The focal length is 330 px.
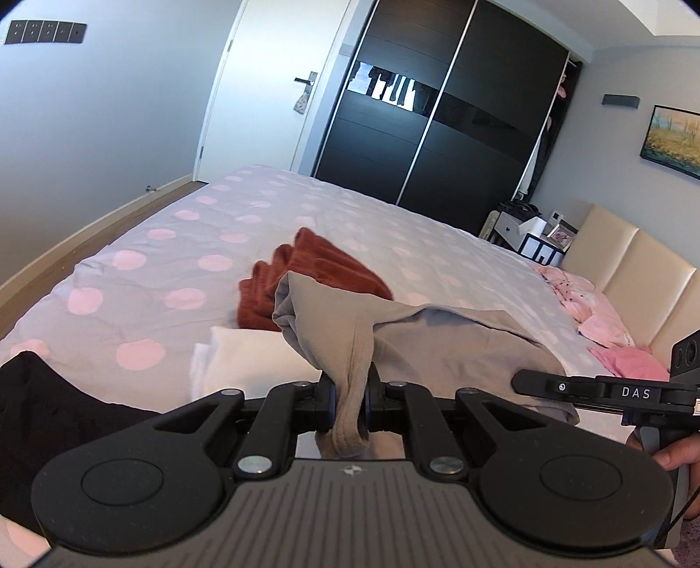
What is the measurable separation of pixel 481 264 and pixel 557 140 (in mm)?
1869

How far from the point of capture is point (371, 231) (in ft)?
3.643

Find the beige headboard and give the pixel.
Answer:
(634,271)

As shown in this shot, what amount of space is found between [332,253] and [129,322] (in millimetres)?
342

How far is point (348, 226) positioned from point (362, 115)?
4.887ft

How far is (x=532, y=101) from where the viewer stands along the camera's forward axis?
1956 millimetres

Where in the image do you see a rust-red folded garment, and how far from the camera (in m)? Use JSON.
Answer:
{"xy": [316, 258], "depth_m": 0.483}

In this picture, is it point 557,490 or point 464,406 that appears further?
point 464,406

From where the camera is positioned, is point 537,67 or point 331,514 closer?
point 331,514

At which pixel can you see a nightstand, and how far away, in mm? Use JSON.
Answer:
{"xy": [529, 236], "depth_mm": 1765}

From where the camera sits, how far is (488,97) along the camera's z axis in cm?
197.8

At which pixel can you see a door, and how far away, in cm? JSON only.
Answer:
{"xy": [280, 87], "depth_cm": 194.6}

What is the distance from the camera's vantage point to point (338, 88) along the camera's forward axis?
1.972m

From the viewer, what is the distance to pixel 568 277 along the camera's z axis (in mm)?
1386

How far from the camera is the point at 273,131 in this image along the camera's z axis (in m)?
2.115

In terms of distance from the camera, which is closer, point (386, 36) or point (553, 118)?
point (386, 36)

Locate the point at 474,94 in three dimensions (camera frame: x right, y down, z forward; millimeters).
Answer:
(901, -1473, 1976)

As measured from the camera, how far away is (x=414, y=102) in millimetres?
2057

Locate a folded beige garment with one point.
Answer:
[428, 341]

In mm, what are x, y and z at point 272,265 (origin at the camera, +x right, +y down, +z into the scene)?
(-115, -38, 453)

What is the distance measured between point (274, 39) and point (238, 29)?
0.313 meters

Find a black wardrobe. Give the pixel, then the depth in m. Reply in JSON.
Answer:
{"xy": [437, 131], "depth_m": 2.153}

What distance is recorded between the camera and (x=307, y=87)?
195.3cm
